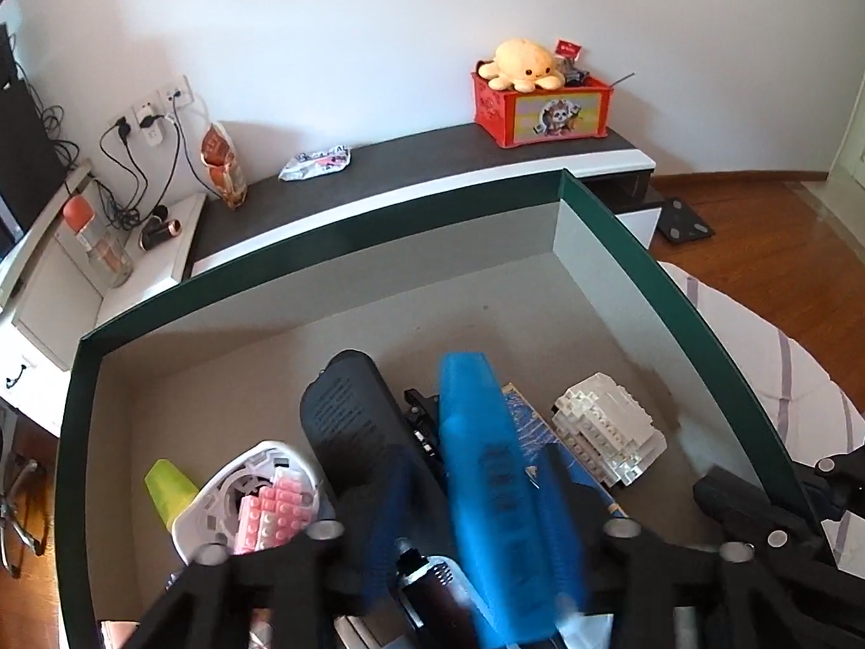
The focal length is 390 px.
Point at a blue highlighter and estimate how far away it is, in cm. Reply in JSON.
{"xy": [494, 507], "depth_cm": 10.1}
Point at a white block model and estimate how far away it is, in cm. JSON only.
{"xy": [599, 421], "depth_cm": 13.3}
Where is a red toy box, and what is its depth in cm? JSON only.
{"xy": [515, 116], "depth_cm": 82.9}
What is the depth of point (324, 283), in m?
0.18
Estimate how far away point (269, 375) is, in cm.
18.1
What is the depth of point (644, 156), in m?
0.89
